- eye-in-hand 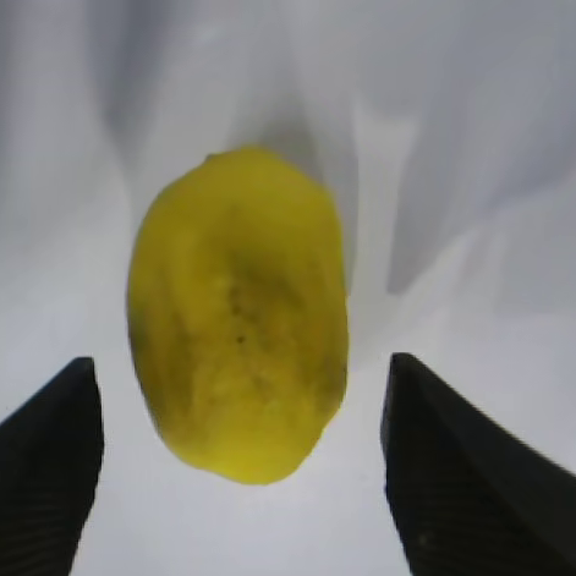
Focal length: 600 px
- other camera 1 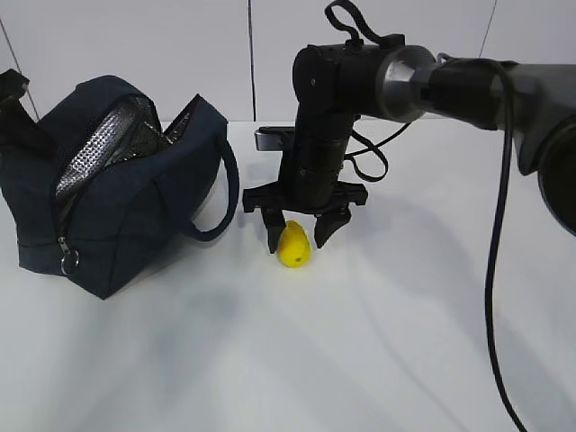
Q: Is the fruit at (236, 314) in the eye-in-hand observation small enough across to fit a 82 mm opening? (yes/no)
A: yes
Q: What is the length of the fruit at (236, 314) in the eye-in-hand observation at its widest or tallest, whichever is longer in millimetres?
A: Approximately 69 mm.
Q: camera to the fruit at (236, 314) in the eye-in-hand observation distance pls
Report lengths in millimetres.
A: It's roughly 109 mm from the lens.
